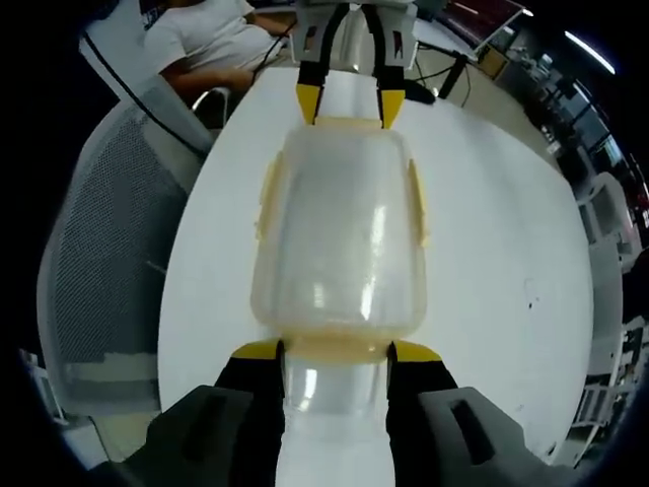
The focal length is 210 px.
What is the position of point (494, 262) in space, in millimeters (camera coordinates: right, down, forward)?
(257, 24, 272)

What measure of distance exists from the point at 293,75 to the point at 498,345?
65.2 cm

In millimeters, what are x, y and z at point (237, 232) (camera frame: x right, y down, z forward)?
(-117, -17, 245)

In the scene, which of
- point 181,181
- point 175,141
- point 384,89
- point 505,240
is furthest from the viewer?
point 505,240

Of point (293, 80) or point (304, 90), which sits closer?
point (304, 90)

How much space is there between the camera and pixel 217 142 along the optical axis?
0.285 m

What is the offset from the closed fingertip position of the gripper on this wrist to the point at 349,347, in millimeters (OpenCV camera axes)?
(-2, 0, -19)

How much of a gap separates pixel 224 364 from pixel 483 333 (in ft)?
1.130

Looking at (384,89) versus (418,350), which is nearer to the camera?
(418,350)

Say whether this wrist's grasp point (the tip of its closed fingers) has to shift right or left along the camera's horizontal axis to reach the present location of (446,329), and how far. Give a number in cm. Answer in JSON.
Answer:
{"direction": "right", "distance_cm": 13.5}

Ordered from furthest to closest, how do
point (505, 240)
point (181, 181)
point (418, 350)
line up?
point (505, 240)
point (181, 181)
point (418, 350)

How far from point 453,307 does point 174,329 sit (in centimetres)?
36.0

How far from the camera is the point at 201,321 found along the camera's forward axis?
0.208m

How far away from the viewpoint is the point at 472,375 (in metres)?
0.216

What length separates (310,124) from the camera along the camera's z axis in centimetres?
17.3

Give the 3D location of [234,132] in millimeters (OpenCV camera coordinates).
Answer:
(-164, -191, 294)

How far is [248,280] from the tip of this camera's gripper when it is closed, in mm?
149

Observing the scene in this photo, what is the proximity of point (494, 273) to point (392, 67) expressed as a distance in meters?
0.312

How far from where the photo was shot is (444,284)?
9.93 inches

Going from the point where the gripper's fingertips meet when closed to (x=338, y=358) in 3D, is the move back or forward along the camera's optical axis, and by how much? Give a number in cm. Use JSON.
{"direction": "back", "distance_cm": 1.8}

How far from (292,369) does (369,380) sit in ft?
0.289

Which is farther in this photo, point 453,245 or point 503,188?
point 503,188

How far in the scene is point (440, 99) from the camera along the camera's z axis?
39.8 cm

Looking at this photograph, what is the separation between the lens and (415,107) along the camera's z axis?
1.196 feet

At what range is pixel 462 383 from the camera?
213mm

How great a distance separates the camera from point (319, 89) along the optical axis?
0.475ft

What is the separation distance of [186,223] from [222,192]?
0.067 meters
